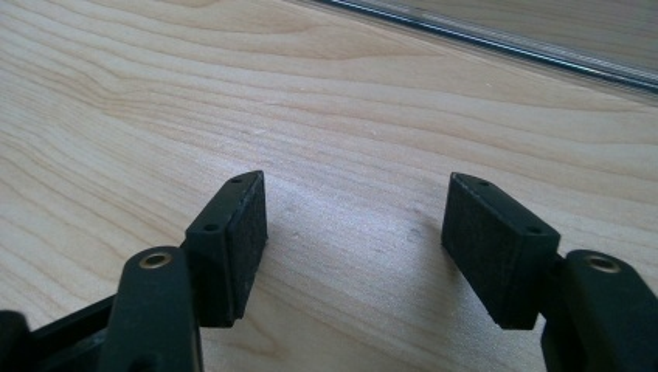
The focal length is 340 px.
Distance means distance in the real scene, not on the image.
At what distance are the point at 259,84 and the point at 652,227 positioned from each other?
0.482 feet

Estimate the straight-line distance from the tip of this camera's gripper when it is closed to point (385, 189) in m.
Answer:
0.01

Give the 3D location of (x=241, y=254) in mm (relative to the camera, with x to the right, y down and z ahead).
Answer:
(-18, 15, 72)

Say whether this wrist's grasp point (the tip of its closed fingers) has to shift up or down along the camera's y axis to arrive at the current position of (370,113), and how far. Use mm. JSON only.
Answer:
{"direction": "up", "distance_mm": 34}

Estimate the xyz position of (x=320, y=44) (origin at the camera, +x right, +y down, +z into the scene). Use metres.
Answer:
(-0.004, -0.063, 0.151)

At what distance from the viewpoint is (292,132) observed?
0.13 m

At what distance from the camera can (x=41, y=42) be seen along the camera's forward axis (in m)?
0.15

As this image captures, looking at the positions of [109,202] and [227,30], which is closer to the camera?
[109,202]

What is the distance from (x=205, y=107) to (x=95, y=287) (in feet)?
0.24

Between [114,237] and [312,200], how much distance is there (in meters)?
0.06

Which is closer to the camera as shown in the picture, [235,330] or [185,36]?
[235,330]

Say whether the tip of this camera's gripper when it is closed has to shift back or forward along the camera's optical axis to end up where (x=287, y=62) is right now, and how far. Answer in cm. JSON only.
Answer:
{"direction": "forward", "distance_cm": 3.2}

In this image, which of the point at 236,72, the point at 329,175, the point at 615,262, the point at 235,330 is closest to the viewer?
the point at 615,262

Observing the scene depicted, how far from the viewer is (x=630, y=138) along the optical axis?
0.412 feet

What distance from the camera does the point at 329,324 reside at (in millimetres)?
94

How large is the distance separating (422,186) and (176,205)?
83 mm

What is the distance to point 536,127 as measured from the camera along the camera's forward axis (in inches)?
5.04

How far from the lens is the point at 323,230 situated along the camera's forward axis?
108 mm

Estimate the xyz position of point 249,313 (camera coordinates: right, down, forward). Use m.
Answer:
(-0.022, 0.036, 0.095)

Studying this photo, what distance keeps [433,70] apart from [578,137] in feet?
0.20

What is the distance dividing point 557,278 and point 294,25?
144 mm

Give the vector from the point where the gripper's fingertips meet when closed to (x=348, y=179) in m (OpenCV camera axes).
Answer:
(-0.002, -0.009, 0.004)

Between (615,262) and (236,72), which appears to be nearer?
(615,262)

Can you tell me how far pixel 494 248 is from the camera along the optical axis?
2.89 inches

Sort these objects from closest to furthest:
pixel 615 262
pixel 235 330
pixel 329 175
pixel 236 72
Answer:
pixel 615 262 < pixel 235 330 < pixel 329 175 < pixel 236 72

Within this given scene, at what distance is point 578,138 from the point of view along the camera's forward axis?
0.13m

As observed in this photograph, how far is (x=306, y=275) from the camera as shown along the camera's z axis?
10.1 centimetres
